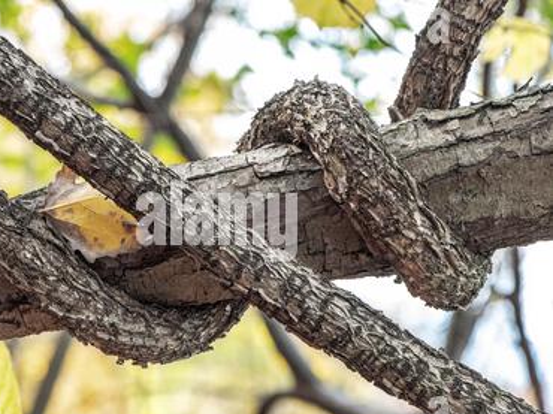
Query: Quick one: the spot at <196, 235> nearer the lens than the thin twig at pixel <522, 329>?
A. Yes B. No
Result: A.
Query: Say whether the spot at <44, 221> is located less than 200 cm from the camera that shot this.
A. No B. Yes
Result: B.
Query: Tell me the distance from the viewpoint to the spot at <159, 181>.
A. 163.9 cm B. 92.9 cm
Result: B.
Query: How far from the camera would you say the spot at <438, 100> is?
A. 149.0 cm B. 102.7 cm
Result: B.
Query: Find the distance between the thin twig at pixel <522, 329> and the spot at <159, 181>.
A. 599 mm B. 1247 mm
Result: A.
